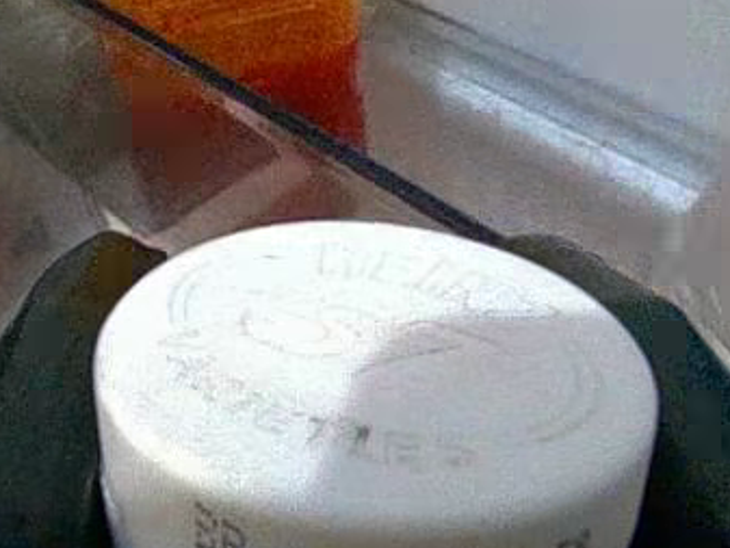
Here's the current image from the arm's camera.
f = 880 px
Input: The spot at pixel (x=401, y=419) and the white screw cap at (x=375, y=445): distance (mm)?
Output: 3 mm.
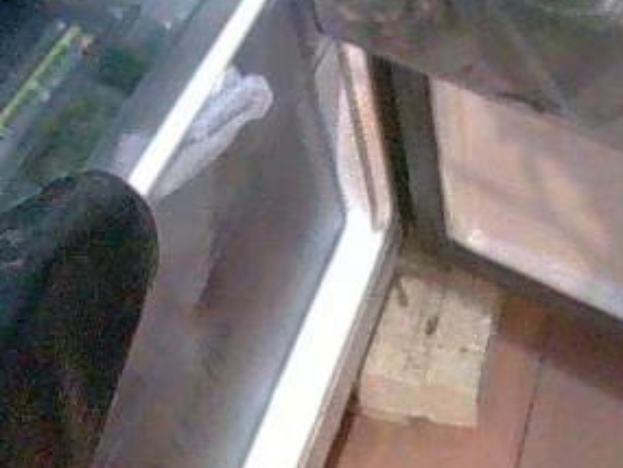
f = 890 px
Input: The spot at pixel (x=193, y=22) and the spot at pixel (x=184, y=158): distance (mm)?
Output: 85 mm.
